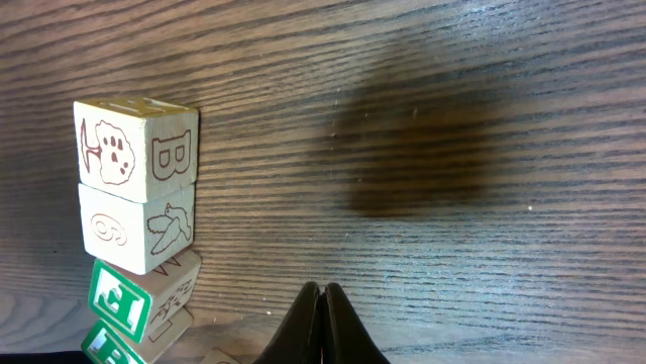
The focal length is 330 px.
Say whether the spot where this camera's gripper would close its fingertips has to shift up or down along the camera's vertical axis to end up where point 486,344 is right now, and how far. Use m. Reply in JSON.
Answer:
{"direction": "down", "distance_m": 0.024}

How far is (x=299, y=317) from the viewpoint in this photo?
7.1 cm

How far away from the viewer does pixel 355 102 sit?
0.354 feet

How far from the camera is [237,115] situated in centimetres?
12.4

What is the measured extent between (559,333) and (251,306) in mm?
118

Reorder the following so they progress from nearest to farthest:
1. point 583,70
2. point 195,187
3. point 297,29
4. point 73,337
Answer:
point 583,70 < point 297,29 < point 195,187 < point 73,337

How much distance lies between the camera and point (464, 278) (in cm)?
11.2

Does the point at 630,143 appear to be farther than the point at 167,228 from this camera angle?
No

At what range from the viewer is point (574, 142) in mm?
91

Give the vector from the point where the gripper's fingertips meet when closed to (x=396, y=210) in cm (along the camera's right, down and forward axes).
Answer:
(2.7, -2.4, 1.9)

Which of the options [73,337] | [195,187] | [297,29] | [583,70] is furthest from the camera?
[73,337]

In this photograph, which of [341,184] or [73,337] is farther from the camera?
[73,337]

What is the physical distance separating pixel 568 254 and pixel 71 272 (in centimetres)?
24.1

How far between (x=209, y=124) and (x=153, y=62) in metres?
0.034

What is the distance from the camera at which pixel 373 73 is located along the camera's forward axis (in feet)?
0.339

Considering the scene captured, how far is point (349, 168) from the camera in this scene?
0.115 meters

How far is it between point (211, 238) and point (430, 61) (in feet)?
0.368

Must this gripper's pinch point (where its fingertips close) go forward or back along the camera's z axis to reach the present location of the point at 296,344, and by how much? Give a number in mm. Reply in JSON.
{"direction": "back", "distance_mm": 34}

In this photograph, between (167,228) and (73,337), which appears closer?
(167,228)

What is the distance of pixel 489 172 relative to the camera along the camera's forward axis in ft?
0.330

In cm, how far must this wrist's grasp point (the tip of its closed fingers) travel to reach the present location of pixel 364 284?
3.6

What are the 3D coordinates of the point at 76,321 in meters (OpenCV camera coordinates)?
(-0.152, 0.087, 0.202)

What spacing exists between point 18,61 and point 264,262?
15.2 centimetres

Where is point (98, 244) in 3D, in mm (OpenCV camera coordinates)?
(-86, 25, 125)

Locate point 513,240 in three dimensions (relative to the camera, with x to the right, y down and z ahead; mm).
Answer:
(61, 19, 103)

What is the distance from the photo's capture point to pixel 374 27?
0.100 m

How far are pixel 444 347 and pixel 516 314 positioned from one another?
2.9cm
